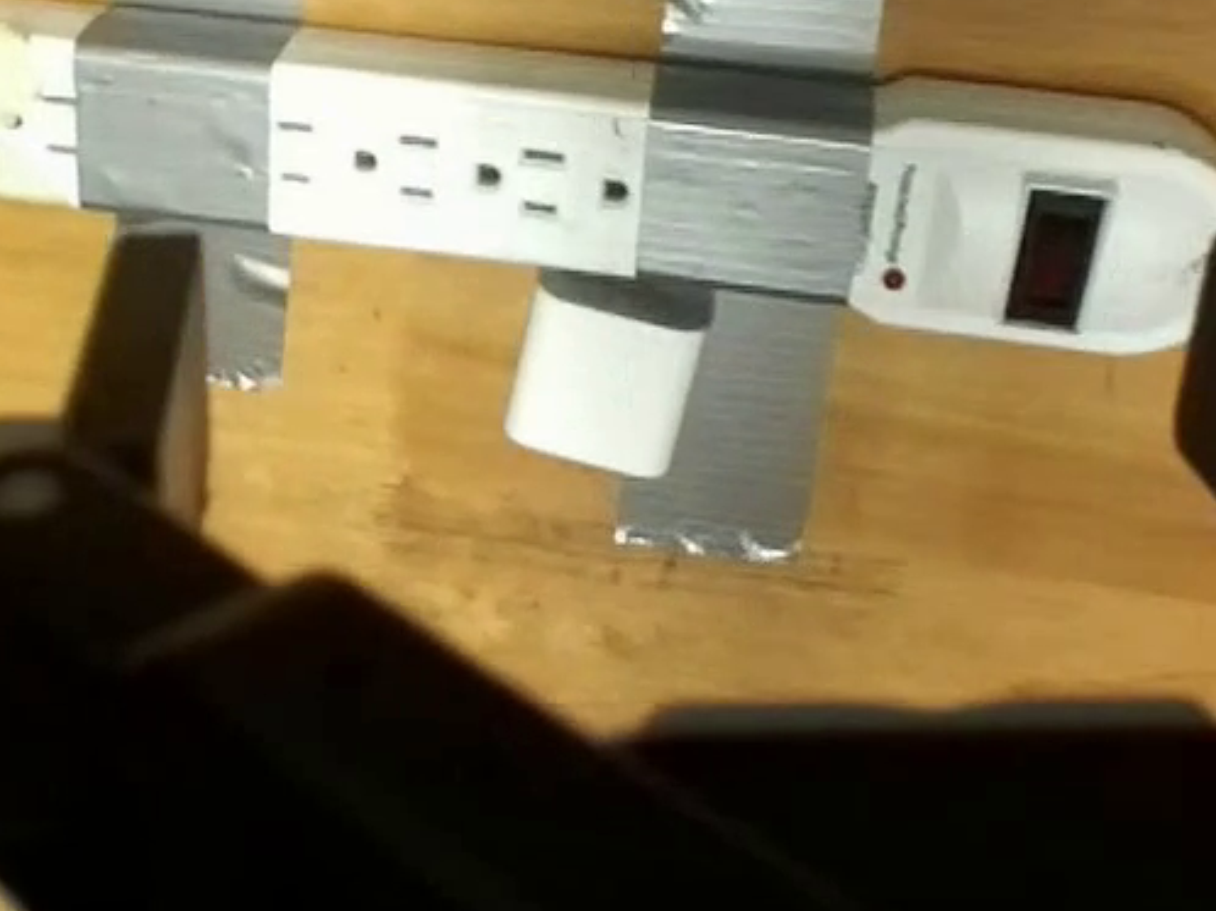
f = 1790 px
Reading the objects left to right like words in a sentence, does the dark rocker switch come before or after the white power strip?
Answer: after
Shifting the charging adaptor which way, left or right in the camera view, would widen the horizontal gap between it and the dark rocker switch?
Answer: left
